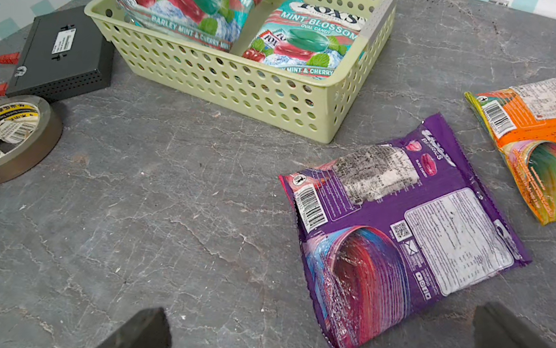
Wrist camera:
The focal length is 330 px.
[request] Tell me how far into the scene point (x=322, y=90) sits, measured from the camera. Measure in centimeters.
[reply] 25.6 cm.
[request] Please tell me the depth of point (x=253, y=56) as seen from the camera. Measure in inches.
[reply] 14.2 in.
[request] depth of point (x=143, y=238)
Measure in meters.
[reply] 0.301 m.
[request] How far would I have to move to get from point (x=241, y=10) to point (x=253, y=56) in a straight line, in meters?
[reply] 0.047 m.
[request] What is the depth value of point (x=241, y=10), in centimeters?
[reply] 34.7 cm.
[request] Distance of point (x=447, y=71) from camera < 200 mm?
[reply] No.
